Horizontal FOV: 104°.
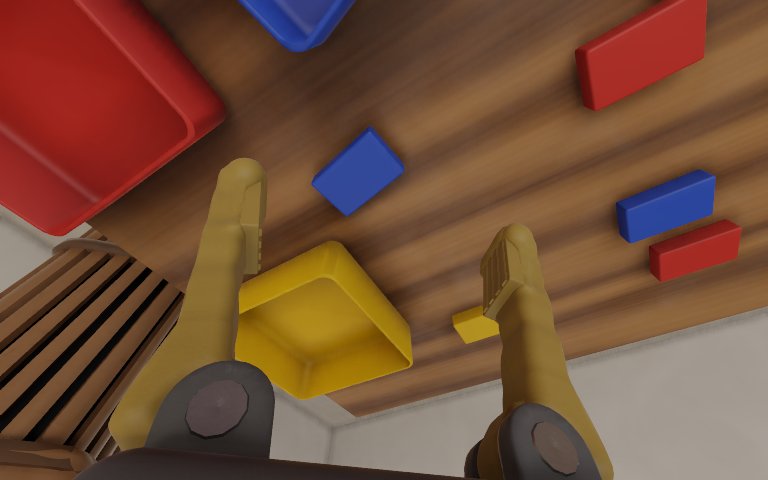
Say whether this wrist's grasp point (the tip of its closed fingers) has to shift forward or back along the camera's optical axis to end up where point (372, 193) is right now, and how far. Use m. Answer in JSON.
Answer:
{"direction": "forward", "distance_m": 0.075}

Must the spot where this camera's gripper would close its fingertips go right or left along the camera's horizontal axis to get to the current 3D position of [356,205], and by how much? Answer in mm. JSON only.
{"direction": "left", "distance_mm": 20}

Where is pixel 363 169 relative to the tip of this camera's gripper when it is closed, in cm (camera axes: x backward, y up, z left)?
(-6.4, 3.8, 1.4)

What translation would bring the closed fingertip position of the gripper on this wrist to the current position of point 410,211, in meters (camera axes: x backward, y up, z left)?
(-0.100, 0.013, -0.021)

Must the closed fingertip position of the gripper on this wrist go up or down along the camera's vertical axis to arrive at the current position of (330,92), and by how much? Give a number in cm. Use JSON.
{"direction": "up", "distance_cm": 8.2}

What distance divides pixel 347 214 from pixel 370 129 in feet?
0.205

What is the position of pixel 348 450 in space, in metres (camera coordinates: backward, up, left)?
(-2.060, -1.448, 0.244)

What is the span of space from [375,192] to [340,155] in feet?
0.112

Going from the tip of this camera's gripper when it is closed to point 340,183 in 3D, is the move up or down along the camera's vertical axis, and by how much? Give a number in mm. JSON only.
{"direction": "up", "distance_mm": 29}

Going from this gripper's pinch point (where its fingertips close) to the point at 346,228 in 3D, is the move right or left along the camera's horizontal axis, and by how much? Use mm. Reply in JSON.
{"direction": "left", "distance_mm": 31}

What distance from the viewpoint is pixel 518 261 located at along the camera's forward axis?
116mm

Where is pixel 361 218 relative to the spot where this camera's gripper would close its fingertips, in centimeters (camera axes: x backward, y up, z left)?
(-10.4, 0.8, 1.8)

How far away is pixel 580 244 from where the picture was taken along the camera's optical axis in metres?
0.254

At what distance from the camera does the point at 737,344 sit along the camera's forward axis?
56.84 inches

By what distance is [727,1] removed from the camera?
15.9 cm

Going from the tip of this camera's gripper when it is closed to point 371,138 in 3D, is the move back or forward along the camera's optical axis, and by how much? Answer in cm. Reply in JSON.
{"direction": "forward", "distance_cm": 5.2}

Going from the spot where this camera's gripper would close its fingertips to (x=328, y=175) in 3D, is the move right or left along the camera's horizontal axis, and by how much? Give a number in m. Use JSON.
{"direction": "left", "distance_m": 0.038}

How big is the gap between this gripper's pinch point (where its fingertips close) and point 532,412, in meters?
0.091

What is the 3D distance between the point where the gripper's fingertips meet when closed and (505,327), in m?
0.066

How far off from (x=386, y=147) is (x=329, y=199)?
5.4 centimetres
